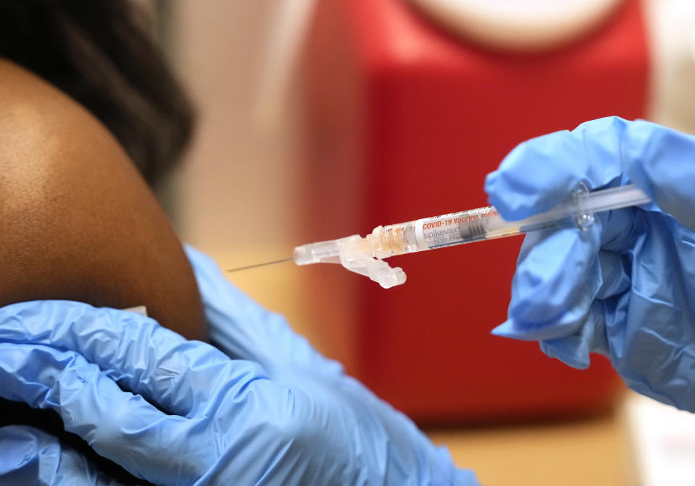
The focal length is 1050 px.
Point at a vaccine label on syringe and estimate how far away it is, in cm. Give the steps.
Position in the image: (454, 228)
Edges: (415, 237), (499, 217)
Size in pixels = sqrt((499 - 415)^2 + (237 - 217)^2) = 86 px
True size: about 2.3 cm
Distance from the camera = focal length * true size / size in pixels = 1050 * 2.3 / 86 = 28.1 cm
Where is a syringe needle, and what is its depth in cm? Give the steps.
Position in the image: (260, 265)
Edges: (226, 270), (293, 259)
Size in pixels = sqrt((293 - 226)^2 + (270 - 259)^2) = 68 px
True size: about 2.0 cm
Distance from the camera = focal length * true size / size in pixels = 1050 * 2.0 / 68 = 30.9 cm
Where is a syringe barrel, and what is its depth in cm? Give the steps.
Position in the image: (441, 232)
Edges: (373, 242), (517, 223)
Size in pixels = sqrt((517 - 373)^2 + (242 - 223)^2) = 145 px
True size: about 3.8 cm
Distance from the camera = focal length * true size / size in pixels = 1050 * 3.8 / 145 = 27.5 cm
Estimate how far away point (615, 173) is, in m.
0.255
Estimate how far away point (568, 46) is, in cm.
37.8
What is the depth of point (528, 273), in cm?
24.6
